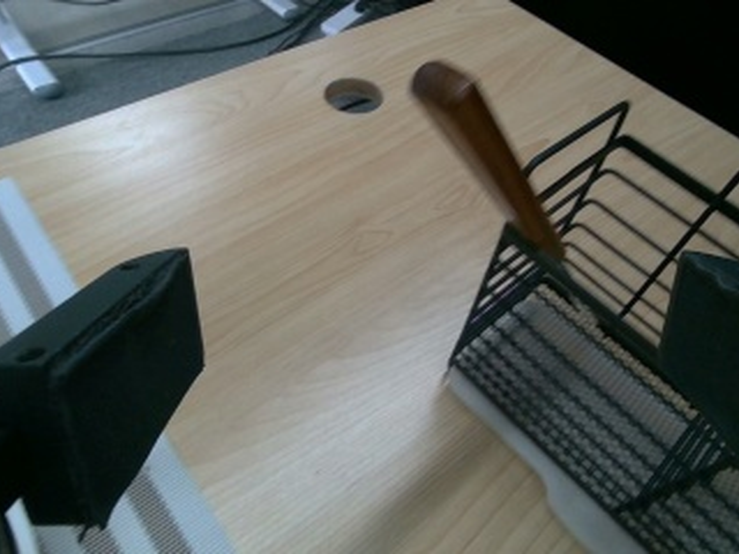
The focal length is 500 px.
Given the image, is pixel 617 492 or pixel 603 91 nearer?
pixel 617 492

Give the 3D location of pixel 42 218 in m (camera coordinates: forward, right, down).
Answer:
(0.328, -0.206, -0.037)

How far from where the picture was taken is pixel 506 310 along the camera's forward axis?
0.902 ft

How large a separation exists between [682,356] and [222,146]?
351 millimetres

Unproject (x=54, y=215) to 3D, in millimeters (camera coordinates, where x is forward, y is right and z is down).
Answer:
(329, -200, -39)

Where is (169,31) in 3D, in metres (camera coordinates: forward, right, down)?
(1.612, -0.628, -0.776)

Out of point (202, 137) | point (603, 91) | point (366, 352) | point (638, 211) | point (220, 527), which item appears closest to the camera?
point (220, 527)

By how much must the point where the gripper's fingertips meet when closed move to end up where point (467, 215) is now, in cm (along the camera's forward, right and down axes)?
(23.8, 5.2, -4.5)

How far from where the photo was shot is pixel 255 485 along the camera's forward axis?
0.783 ft

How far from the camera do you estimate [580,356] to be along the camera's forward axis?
272mm

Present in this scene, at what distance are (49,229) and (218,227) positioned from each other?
0.10m

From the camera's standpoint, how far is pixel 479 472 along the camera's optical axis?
24.6cm

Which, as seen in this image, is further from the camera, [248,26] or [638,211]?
[248,26]

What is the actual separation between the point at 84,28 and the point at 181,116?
1.54m

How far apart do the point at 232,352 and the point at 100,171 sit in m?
0.17

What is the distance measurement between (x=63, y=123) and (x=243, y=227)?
4.182ft

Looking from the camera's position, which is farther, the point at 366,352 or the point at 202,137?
the point at 202,137

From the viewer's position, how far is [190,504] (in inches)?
9.15

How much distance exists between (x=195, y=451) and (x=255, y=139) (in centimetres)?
23.1

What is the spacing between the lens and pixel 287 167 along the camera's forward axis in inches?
14.44

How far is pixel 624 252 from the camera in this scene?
13.25 inches

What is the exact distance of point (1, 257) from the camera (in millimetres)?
307

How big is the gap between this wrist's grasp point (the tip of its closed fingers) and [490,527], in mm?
172

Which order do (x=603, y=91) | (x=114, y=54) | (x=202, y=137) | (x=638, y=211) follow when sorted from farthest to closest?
(x=114, y=54) → (x=603, y=91) → (x=202, y=137) → (x=638, y=211)

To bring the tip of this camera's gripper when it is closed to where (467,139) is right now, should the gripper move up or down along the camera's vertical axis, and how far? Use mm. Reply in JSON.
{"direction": "up", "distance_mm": 35}

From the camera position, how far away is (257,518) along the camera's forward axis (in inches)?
9.09

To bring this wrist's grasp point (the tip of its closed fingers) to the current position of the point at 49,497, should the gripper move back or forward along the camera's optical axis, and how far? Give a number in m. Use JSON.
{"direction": "back", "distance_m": 0.047}
